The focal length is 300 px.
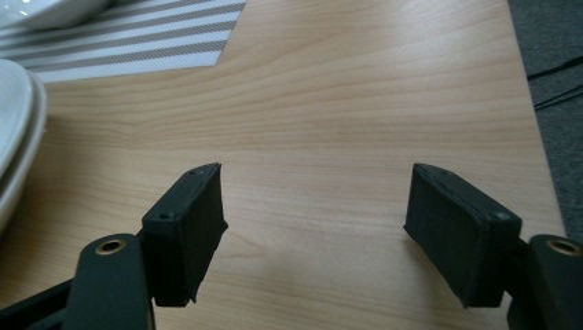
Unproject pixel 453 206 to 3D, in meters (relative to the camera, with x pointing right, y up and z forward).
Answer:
(0.038, -0.010, 0.070)

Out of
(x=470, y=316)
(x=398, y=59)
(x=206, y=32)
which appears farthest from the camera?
(x=206, y=32)

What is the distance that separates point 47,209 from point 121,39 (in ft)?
0.54

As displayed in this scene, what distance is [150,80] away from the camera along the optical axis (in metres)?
0.21

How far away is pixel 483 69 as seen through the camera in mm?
138

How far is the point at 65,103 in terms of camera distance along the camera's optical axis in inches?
9.14

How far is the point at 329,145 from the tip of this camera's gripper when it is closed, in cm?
3.4

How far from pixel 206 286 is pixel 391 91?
122 mm

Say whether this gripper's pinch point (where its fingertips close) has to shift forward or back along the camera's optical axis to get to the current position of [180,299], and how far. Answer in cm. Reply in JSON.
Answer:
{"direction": "back", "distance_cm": 4.2}

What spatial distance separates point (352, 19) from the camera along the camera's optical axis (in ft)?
0.60

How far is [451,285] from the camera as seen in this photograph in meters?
0.07

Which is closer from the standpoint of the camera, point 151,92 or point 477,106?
point 477,106

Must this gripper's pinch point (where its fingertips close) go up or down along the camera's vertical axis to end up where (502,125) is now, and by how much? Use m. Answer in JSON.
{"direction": "up", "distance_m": 0.022}

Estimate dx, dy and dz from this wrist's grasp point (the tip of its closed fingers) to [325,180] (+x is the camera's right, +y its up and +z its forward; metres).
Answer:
(0.006, -0.001, 0.019)

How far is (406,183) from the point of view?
120 mm

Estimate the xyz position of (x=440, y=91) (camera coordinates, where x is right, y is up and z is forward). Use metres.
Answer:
(0.070, 0.034, 0.138)

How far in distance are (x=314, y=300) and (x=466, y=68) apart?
126 mm

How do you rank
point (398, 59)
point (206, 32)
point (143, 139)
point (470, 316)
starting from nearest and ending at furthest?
point (470, 316)
point (398, 59)
point (143, 139)
point (206, 32)

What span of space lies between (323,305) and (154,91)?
177 millimetres

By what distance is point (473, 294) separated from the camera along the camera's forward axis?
6.4cm

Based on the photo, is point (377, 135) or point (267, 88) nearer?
point (377, 135)

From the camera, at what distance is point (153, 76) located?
216 mm

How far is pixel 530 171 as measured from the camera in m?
0.11

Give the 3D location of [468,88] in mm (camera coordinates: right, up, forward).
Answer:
(81, 35, 135)

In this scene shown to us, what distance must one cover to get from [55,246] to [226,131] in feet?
0.35

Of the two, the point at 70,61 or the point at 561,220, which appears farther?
the point at 70,61

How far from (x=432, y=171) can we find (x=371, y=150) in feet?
0.16
